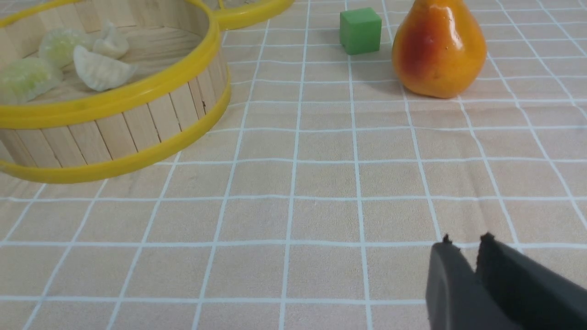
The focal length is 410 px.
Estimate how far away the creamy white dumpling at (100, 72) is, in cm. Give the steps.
True size ≈ 3.1 cm
Opposite edges: (94, 89), (106, 56)
Size in the image = √((106 - 94)² + (89 - 56)²) = 35 px
Depth = focal length · true size / size in the image = 410 · 3.1 / 35 = 36.3 cm
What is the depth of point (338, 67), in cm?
43.4
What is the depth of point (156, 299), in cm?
24.6
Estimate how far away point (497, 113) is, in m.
0.362
